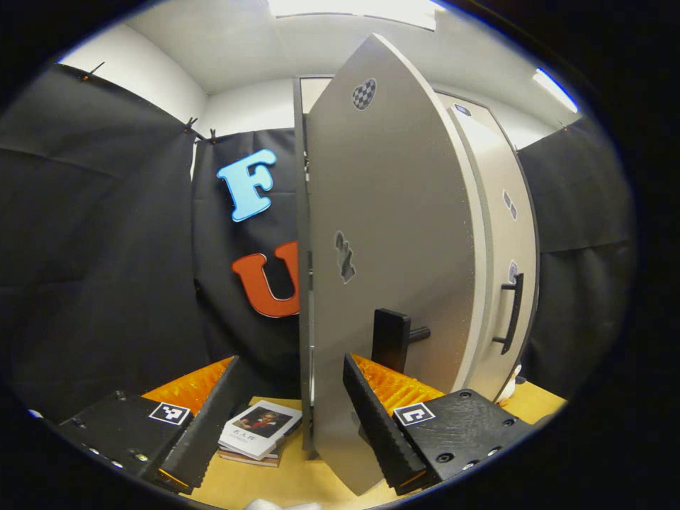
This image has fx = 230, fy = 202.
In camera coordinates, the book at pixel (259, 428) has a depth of 453 millimeters.
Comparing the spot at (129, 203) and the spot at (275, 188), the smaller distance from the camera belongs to the spot at (129, 203).
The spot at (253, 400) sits 718 millimeters from the camera.
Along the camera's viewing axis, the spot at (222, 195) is 867 millimeters out.
